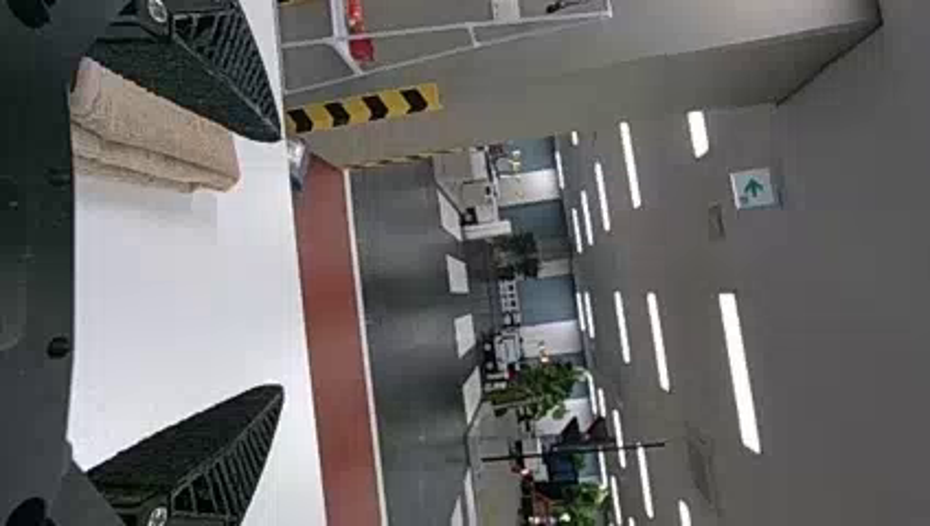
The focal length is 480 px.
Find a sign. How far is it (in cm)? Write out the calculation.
Location: (753, 187)
Edges: (733, 193), (774, 185)
Size in pixels = sqrt((774 - 733)^2 + (193 - 185)^2) = 42 px
Real size ≈ 24.2 cm
Distance = focal length * real size / size in pixels = 480 * 24.2 / 42 = 276.6 cm
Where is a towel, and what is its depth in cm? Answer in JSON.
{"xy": [150, 145], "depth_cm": 34.8}
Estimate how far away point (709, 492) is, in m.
4.877
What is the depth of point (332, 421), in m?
2.668
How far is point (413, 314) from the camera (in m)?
4.657
